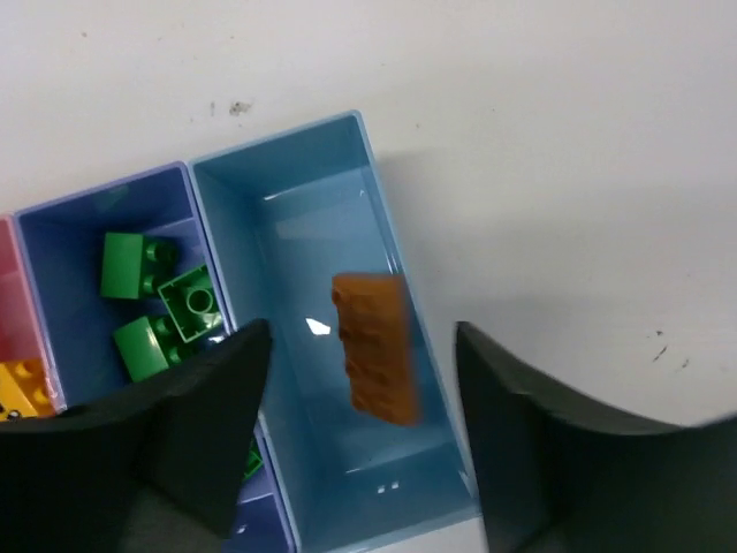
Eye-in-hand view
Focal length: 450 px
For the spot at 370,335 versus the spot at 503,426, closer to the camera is the spot at 503,426.
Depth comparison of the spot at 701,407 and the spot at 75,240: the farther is the spot at 701,407.
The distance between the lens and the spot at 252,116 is 26 cm.
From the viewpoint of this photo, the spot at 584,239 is 25 cm away.
